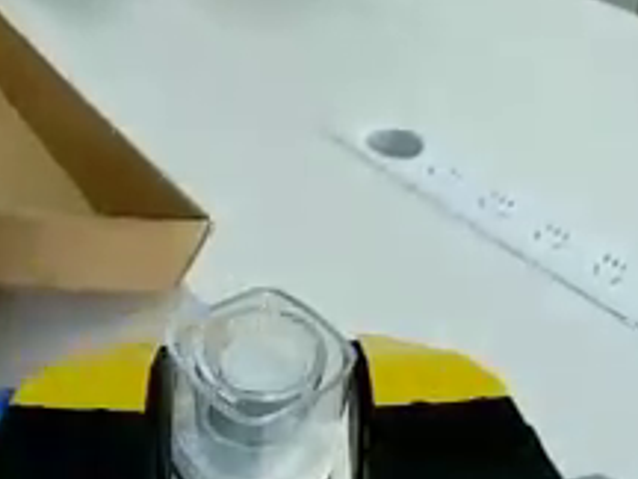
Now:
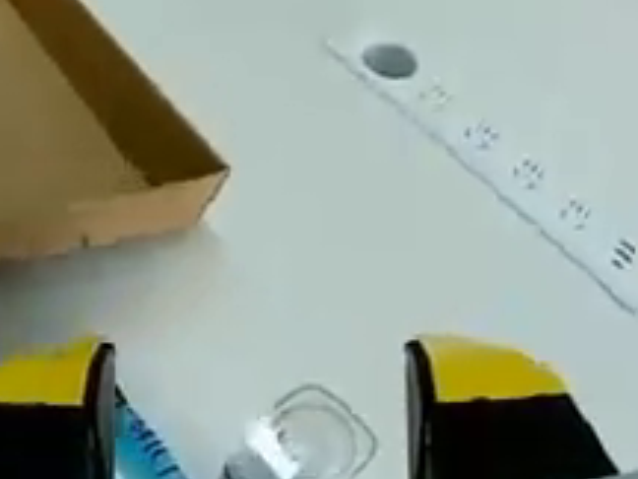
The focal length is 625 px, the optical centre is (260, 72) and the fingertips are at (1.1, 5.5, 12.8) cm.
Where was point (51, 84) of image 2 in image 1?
[34, 157]
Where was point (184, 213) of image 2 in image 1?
[162, 275]
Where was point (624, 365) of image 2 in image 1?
out of view
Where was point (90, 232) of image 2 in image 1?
[56, 272]
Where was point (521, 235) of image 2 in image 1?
[551, 292]
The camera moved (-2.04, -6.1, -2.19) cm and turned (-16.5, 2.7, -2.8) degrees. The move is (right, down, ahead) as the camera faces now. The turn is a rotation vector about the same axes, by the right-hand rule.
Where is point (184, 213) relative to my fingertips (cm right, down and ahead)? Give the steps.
In image 1: (162, 275)
Lens distortion: small
With the camera's turn undone = (162, 275) rotated by (16.5, -2.7, 2.8) degrees = (132, 84)
Disparity in y = 84 - 213 = -129 px
Pixels from centre = 84 - 72 = 12 px
Depth = (focal length * move down - pixels from centre * move ahead) / disparity = (625 * (-6.1) - 12 * (-2.19)) / (-129) = (-3812.5 - (-26.28)) / (-129) = -3786.22 / (-129) = 29.4 cm
Right of the camera: about -3.7 cm
Down from the camera: about 6.8 cm
Offset = (right, down, depth) - fingertips = (-3.7, 6.8, 29.4) - (1.1, 5.5, 12.8) = (-4.8, 1.3, 16.6) cm
Would closing now pinch that exact spot? no
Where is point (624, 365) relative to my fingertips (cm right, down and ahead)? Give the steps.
In image 1: out of view, so can't triangulate
Estimated depth: about 27.6 cm
Right of the camera: about 20.3 cm
Down from the camera: about 16.3 cm
Offset = (right, down, depth) - fingertips = (20.3, 16.3, 27.6) - (1.1, 5.5, 12.8) = (19.2, 10.8, 14.8) cm
Would closing now pinch that exact spot? no
